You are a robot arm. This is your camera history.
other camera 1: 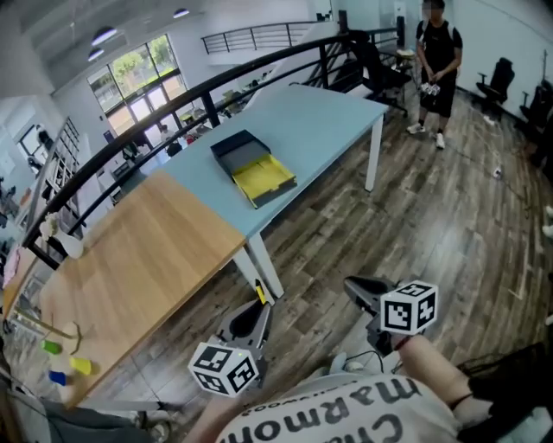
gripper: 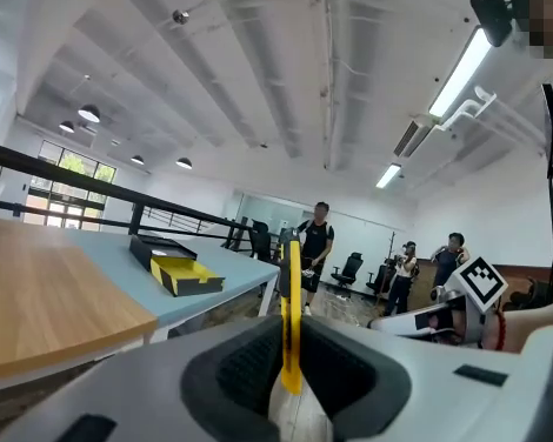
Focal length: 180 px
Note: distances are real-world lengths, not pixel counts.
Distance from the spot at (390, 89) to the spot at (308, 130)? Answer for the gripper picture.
approx 6.9 feet
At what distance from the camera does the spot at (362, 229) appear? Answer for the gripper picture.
The camera is 15.2 feet from the spot at (362, 229).
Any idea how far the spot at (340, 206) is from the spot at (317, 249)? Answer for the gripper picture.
Around 9.2 feet, point to point.
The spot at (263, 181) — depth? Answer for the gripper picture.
18.0 feet, roughly.
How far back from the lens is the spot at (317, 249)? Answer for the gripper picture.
The camera is 8.3 feet from the spot at (317, 249).
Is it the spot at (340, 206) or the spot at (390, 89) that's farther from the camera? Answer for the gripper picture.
I think the spot at (340, 206).
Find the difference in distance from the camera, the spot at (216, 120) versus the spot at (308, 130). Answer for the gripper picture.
The spot at (216, 120) sits 2.0 feet further back.
